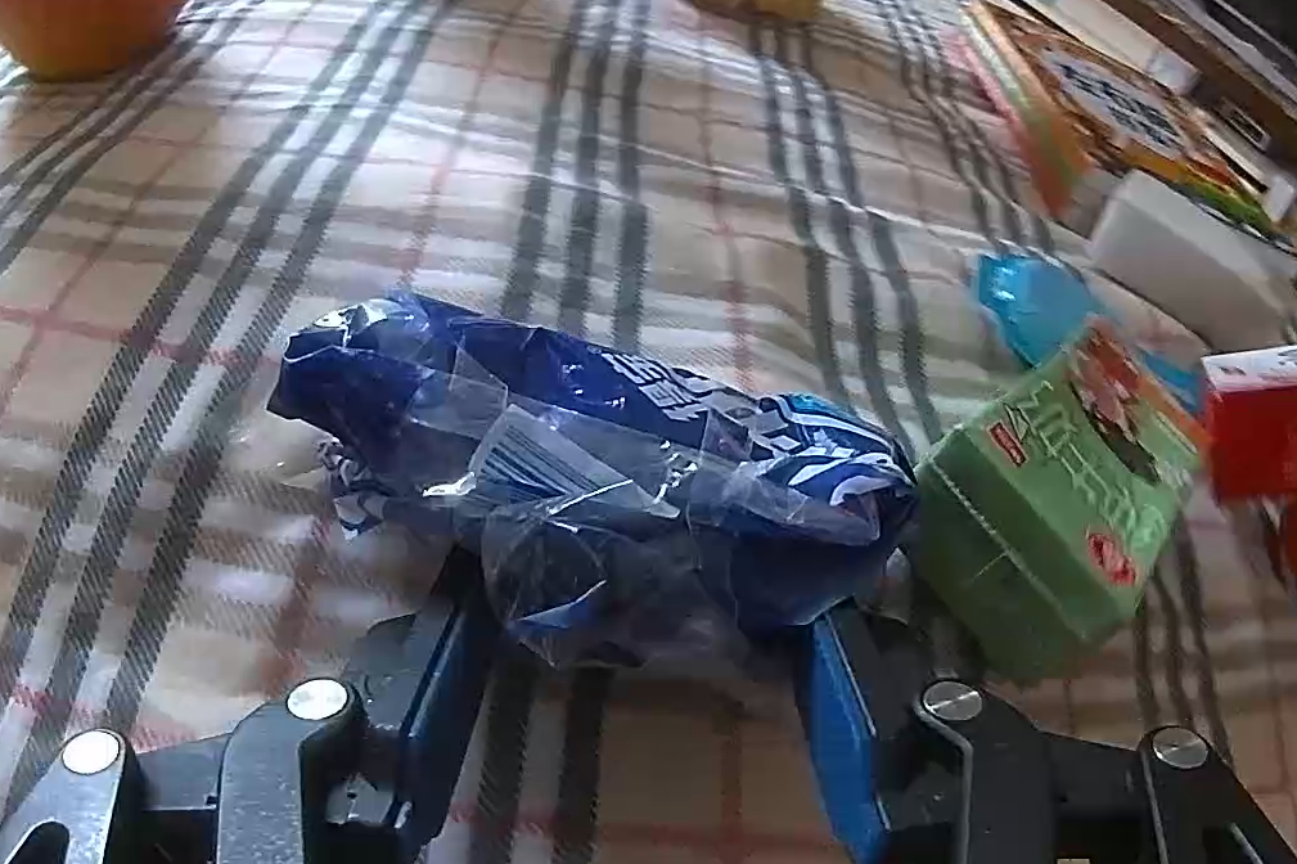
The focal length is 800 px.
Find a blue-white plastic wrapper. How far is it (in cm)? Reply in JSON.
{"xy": [639, 507], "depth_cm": 9.7}
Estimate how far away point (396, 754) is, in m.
0.071
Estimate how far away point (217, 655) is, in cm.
11.3
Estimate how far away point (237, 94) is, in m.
0.226
